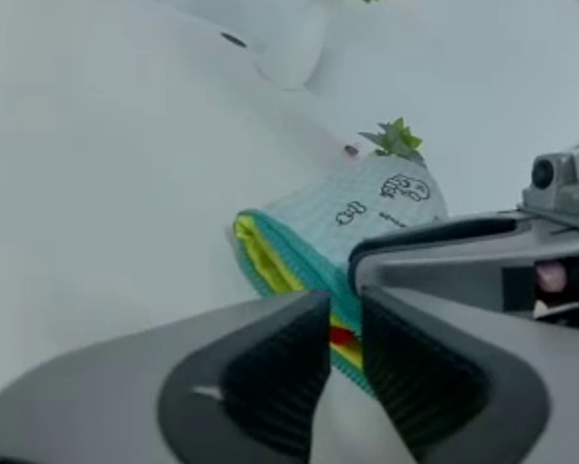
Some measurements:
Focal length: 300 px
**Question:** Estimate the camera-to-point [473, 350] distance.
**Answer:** About 6.2 cm.

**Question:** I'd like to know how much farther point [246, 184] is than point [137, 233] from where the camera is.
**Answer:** About 8.3 cm.

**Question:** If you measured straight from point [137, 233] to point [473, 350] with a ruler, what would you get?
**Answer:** About 15.4 cm.

